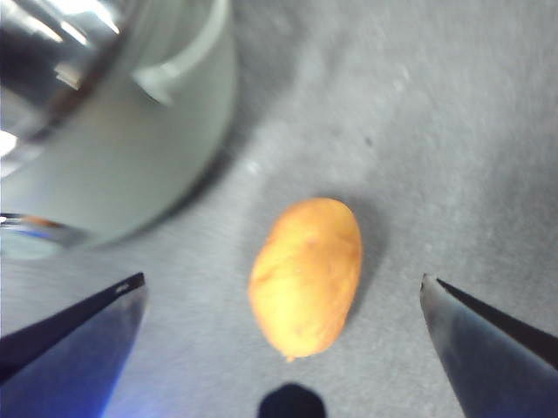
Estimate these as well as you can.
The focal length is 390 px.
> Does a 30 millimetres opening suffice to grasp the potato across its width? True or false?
false
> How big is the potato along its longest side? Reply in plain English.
92 millimetres end to end.
